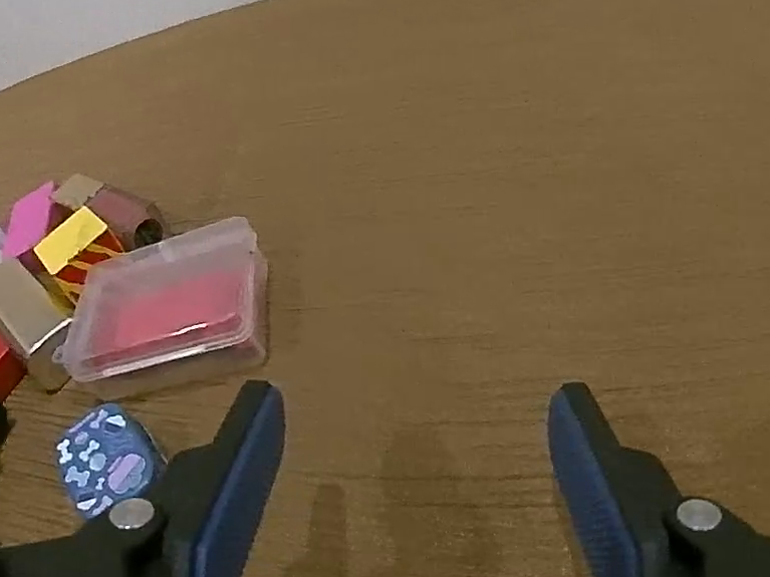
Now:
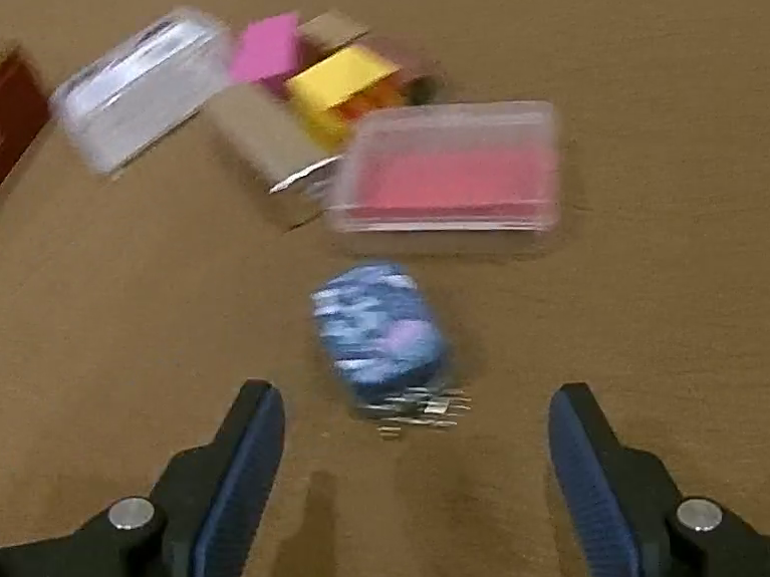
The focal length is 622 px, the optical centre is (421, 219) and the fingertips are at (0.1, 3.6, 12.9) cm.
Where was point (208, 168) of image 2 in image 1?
out of view
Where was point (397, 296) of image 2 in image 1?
[117, 435]
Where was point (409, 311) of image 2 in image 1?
[126, 447]
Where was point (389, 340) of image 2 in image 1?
[109, 477]
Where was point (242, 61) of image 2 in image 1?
[10, 238]
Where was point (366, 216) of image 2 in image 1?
[97, 365]
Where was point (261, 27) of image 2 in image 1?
[25, 202]
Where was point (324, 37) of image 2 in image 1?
[69, 201]
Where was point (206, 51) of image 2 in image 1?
out of view
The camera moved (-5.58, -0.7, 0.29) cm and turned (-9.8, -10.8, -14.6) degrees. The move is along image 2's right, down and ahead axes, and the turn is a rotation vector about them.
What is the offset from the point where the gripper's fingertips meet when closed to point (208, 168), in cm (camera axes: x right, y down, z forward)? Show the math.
Same point in image 1: out of view, so can't triangulate
Estimated depth ~ 24.1 cm
Right of the camera ~ -8.6 cm
Down from the camera ~ -2.1 cm
From the fingertips = (right, down, depth) - fingertips = (-8.6, -2.1, 24.1) - (0.1, 3.6, 12.9) = (-8.7, -5.7, 11.2) cm
Between the fingers? no
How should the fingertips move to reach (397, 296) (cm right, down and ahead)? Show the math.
Same point in image 1: (117, 435)
Lens distortion: too large to triangulate
Estimated depth ~ 16.1 cm
Right of the camera = (x - centre x) * depth / focal length = (397 - 421) * 16.1 / 622 = -0.6 cm
Down from the camera = (y - centre y) * depth / focal length = (296 - 219) * 16.1 / 622 = 2.0 cm
From the fingertips = (right, down, depth) - fingertips = (-0.6, 2.0, 16.1) - (0.1, 3.6, 12.9) = (-0.7, -1.6, 3.2) cm
Between the fingers? no
